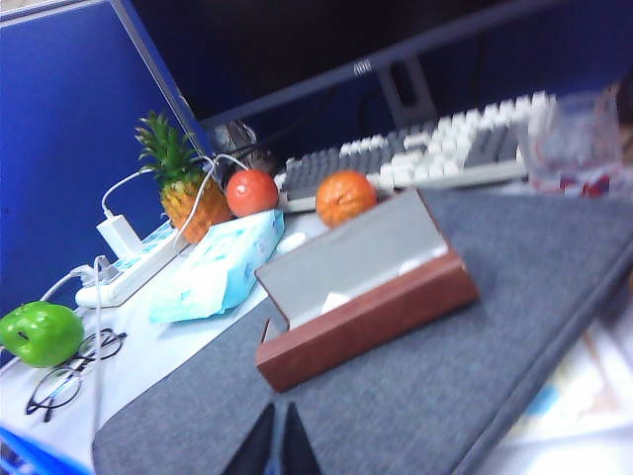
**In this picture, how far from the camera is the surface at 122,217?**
0.777 metres

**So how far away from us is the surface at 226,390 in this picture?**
0.370 metres

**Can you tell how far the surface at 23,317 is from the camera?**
0.569 metres

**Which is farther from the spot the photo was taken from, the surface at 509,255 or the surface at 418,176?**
the surface at 418,176

